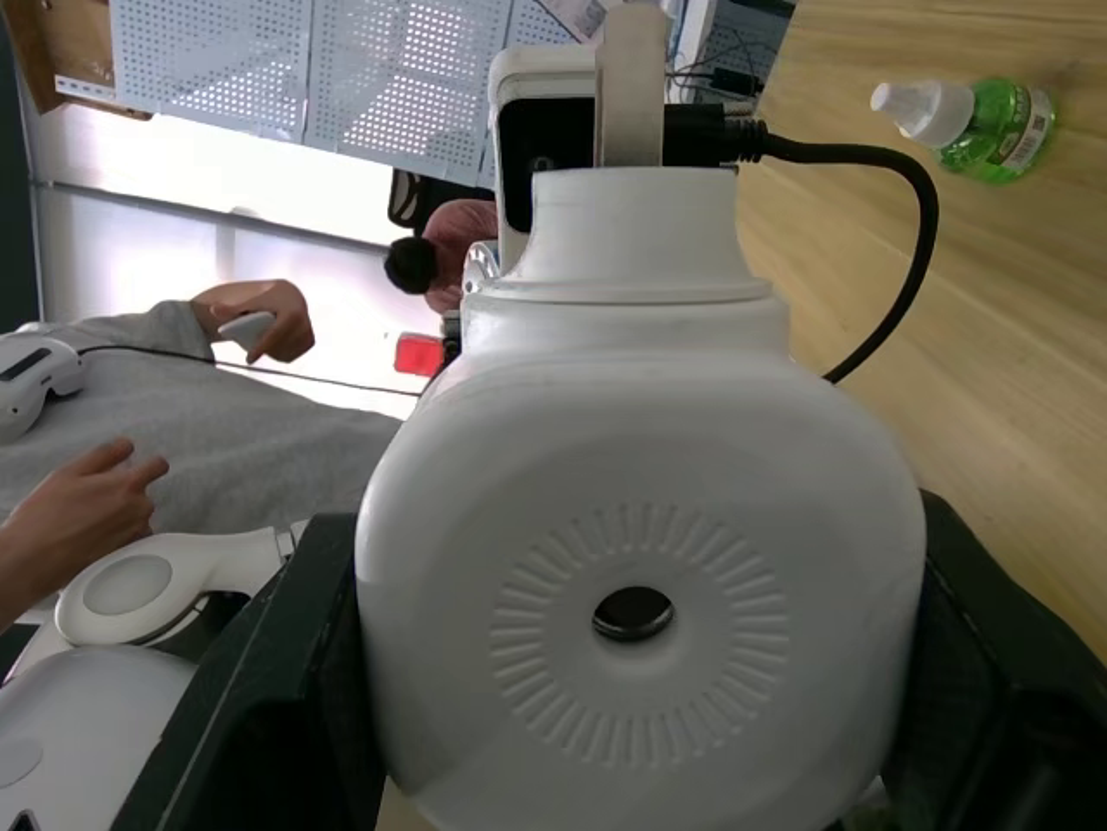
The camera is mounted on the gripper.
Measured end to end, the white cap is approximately 46 mm.
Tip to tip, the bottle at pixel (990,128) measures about 87 mm.
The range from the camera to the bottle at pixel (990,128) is 323 mm.
